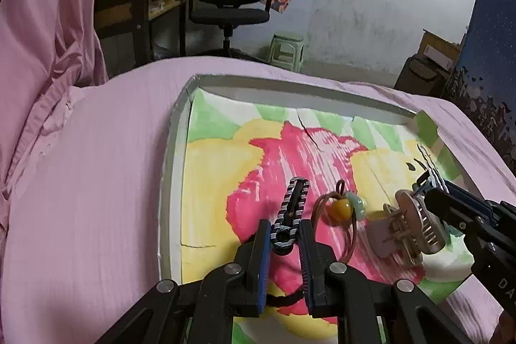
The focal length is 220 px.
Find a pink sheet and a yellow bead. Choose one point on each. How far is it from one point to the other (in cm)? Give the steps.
Pink sheet: pixel (110, 166), depth ≈ 14.4 cm
Yellow bead: pixel (340, 210), depth ≈ 15.8 cm
Offset in the image plane ≈ 18.9 cm
Depth offset = 15.8 - 14.4 = 1.4 cm
Total distance = sqrt(offset in the image plane^2 + depth offset^2) = sqrt(18.9^2 + 1.4^2) = 19.0 cm
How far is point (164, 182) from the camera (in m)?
0.115
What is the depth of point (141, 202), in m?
0.132
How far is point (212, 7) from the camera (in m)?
1.277
